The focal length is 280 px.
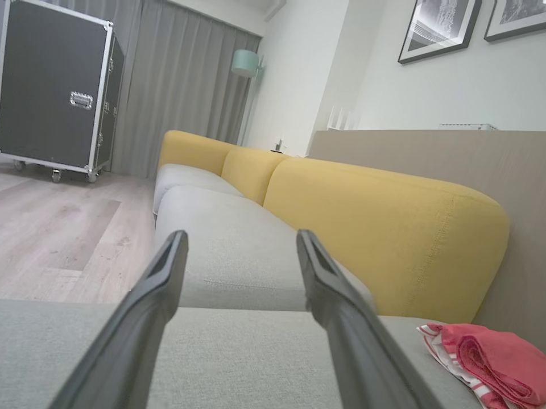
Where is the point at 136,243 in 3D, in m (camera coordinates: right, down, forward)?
(-0.739, 0.210, 1.420)

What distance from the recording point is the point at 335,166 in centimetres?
125.6

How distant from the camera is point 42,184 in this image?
1.920m

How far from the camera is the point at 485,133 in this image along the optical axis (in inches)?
38.85

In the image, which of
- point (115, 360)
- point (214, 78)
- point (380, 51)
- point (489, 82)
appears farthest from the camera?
point (214, 78)

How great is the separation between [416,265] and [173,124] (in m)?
3.251

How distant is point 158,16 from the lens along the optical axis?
120.49 inches

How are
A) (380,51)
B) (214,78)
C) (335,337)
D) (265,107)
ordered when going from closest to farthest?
(335,337), (380,51), (265,107), (214,78)

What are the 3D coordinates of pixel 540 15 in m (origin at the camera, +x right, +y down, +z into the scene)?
(1.010, -0.718, 1.118)

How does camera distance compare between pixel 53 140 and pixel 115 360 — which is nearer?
pixel 115 360

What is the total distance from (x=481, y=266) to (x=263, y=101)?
2712 mm

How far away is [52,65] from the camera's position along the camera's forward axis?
1884 mm

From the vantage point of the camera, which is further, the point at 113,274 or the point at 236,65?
the point at 236,65

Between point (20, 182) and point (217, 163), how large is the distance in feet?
5.328

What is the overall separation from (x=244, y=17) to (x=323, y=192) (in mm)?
3150

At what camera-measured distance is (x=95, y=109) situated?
6.769 feet

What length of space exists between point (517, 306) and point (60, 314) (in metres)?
1.068

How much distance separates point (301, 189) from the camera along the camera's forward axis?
1.364 metres

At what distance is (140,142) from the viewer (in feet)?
10.627

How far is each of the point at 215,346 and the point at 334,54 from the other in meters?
2.035

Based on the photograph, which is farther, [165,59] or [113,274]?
[165,59]

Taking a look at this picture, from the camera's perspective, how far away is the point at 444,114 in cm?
144.3

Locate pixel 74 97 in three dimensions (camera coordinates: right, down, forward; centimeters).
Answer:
(-152.7, -83.6, 198.6)
